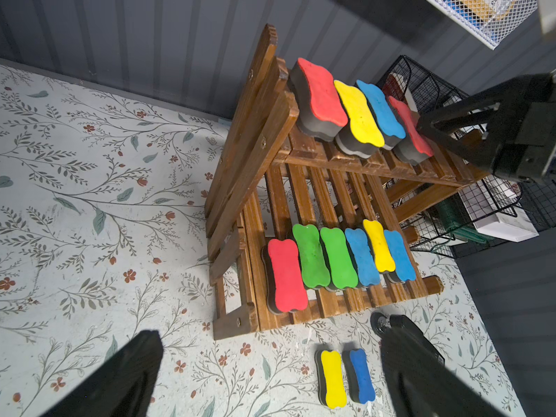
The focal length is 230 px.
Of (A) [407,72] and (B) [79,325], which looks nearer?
(B) [79,325]

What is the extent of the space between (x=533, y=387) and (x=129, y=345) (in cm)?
89.9

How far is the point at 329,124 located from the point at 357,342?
0.398 meters

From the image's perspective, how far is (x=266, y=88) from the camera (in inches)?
7.45

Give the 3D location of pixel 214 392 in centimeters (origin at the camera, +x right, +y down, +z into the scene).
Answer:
(-8.5, 23.0, 30.7)

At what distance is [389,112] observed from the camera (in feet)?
0.751

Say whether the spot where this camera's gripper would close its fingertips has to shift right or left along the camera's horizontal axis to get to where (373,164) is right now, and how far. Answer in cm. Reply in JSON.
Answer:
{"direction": "right", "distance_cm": 9.3}

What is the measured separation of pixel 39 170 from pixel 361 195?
0.486 m

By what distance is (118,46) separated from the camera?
413 millimetres

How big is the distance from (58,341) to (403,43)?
0.720m

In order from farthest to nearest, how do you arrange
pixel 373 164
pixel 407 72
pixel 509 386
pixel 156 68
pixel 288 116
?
1. pixel 509 386
2. pixel 407 72
3. pixel 156 68
4. pixel 373 164
5. pixel 288 116

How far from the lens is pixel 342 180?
1.211ft

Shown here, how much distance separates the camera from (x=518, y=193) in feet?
1.658

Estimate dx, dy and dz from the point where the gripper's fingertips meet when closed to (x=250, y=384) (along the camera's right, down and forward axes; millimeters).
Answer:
(-35, 183, 234)

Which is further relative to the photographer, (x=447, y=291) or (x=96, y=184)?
(x=447, y=291)

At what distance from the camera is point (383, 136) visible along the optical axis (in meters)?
0.209

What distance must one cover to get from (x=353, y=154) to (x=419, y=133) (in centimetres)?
8.9

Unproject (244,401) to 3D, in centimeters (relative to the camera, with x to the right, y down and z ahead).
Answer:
(-4.6, 24.7, 31.7)

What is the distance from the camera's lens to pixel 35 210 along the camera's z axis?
12.04 inches

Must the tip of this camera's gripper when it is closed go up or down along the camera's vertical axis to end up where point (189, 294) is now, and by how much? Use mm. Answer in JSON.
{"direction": "down", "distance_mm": 71}

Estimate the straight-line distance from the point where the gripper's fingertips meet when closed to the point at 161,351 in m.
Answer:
0.045

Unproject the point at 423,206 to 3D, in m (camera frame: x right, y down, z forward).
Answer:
(0.223, -0.002, 0.371)

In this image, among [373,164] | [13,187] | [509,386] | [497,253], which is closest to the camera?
[373,164]

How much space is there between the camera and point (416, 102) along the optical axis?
1.976 feet

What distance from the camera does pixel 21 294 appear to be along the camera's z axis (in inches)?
10.44

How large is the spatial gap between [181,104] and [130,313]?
1.381 feet

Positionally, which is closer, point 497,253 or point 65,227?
point 65,227
